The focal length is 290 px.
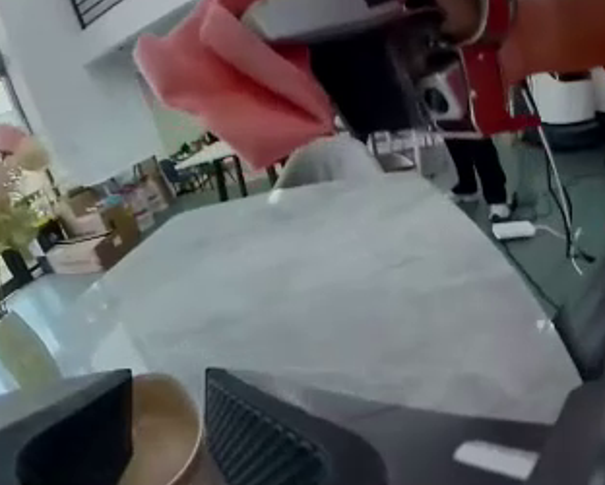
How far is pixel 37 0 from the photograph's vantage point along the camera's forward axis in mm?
1948

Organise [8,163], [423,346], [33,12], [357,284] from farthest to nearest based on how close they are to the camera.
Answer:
[33,12] → [357,284] → [423,346] → [8,163]

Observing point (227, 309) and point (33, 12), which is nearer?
point (227, 309)

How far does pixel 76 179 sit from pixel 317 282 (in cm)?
349.9

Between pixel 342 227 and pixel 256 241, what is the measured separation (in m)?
0.154

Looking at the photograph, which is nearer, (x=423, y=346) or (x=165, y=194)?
(x=423, y=346)

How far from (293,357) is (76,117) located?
394.5 centimetres

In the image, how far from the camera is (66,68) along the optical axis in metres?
2.496

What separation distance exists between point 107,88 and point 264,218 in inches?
167.48

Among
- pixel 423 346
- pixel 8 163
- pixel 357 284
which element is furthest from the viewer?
pixel 357 284

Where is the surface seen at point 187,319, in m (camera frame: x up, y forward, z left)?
(-0.109, 0.379, 0.153)

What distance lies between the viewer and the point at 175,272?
0.505m

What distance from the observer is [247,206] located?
29.03 inches

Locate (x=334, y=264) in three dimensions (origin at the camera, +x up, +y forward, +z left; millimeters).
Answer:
(-31, 429, -45)

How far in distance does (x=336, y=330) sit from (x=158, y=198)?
146.54 inches

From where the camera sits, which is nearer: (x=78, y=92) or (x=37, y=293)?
(x=37, y=293)

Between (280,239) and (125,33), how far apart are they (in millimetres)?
3953

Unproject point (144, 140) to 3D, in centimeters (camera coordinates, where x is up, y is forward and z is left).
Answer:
(165.9, 400.7, 239.5)

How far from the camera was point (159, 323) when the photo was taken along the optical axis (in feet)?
1.247

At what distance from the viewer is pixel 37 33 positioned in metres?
2.023

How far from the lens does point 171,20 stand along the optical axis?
2901 millimetres

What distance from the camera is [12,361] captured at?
0.630 feet

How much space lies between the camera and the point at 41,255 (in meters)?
2.195
